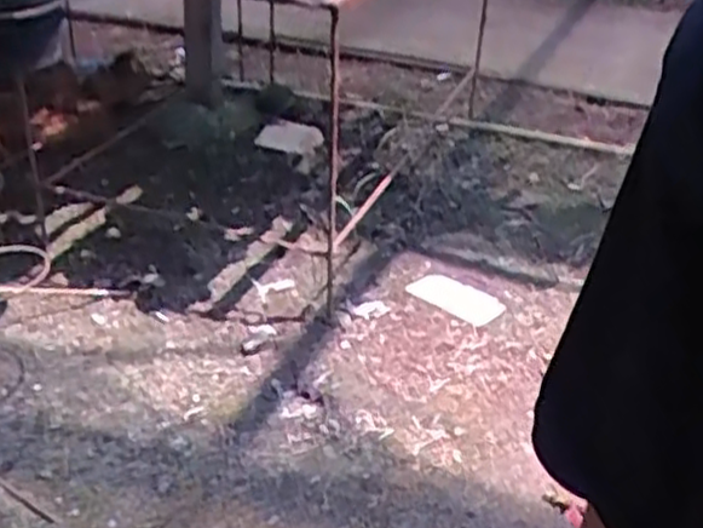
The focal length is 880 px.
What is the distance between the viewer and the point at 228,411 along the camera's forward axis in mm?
1133

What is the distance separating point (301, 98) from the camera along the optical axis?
7.968 feet

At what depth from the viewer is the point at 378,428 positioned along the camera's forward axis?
110.9 cm

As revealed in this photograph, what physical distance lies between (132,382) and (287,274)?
36.0cm

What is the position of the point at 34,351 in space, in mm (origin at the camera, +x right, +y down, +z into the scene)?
(-457, 127, 1244)

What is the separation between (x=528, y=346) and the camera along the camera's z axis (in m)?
1.30

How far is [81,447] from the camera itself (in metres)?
1.06

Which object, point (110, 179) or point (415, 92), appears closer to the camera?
point (110, 179)

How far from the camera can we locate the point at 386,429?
111.1 centimetres

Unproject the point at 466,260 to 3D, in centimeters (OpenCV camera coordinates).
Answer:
(19.9, -0.5, 153.7)

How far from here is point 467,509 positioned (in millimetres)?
987

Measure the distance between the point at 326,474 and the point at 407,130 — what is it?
3.779 feet

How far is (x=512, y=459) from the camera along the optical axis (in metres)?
1.06

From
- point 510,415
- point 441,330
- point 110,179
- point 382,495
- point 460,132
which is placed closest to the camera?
point 382,495

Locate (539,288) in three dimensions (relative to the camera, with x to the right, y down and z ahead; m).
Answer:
(0.304, 0.040, 1.444)

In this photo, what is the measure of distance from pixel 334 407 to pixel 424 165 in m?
0.84

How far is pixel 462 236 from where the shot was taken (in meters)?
1.63

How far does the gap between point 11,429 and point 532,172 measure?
1.23 meters

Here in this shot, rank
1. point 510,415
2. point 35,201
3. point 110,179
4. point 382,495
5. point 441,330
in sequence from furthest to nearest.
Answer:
1. point 110,179
2. point 35,201
3. point 441,330
4. point 510,415
5. point 382,495

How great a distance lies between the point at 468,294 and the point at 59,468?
0.70 meters

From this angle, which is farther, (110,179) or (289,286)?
(110,179)

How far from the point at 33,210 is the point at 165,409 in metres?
0.57
